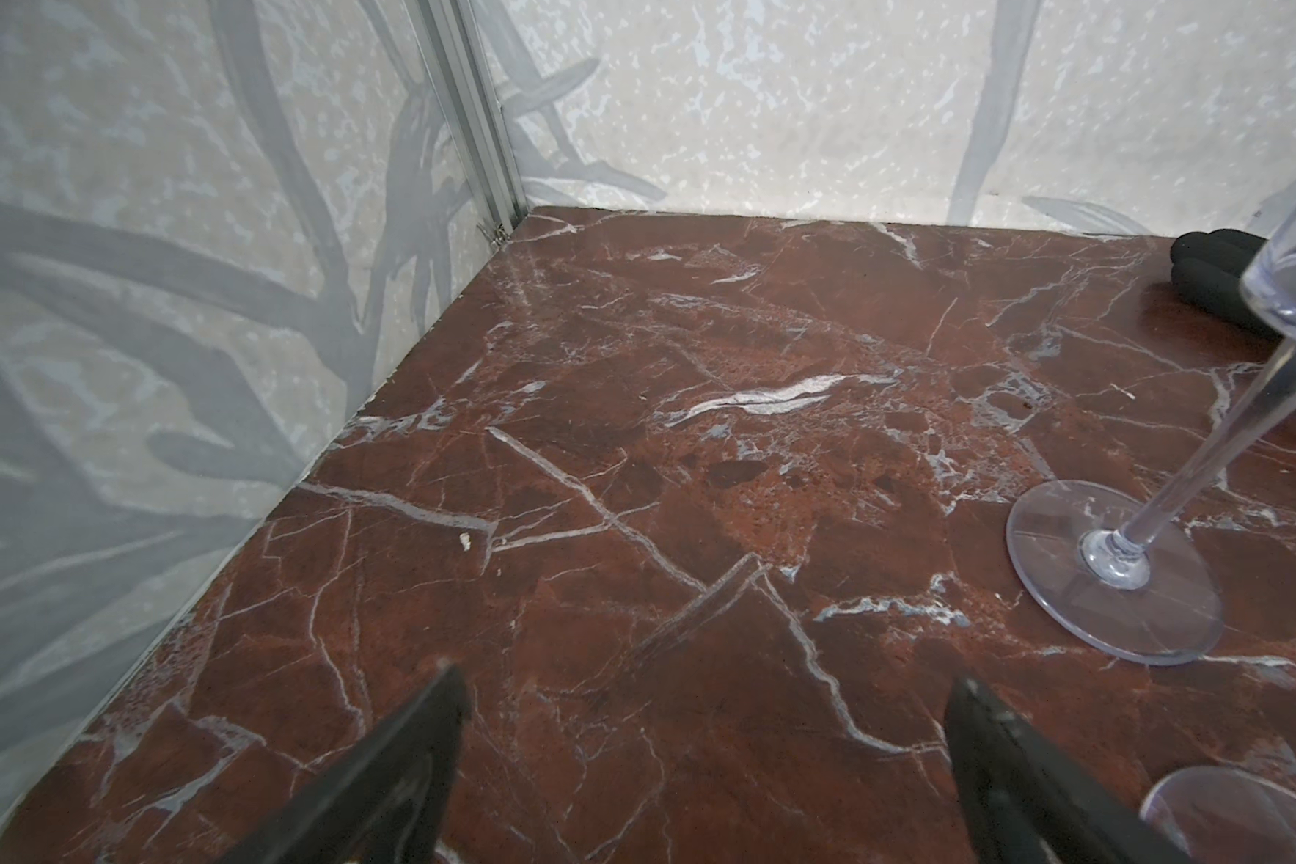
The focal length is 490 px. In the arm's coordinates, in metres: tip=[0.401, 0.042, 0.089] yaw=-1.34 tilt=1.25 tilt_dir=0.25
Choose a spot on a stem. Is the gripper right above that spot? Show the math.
Stem: pixel (1258, 412)
Where the gripper would land: (709, 801)
Gap right in the image ≈ 0.153 m
Gap up in the image ≈ 0.065 m
Image right, in the arm's axes = (cos(yaw), sin(yaw)) = (cos(-1.34), sin(-1.34)) = (0.229, -0.973)
Image up, in the arm's axes = (-sin(yaw), cos(yaw)) = (0.973, 0.229)
Move = gap right * image right + gap up * image up = 0.153 * (0.229, -0.973) + 0.065 * (0.973, 0.229) = (0.098, -0.134) m
Goal = tip + move = (0.401, 0.042) + (0.098, -0.134) = (0.499, -0.092) m
Distance to move = sqrt(0.098^2 + (-0.134)^2) = 0.166 m
Lined up (within 0.02 m)? 0.166 >= 0.02, so no
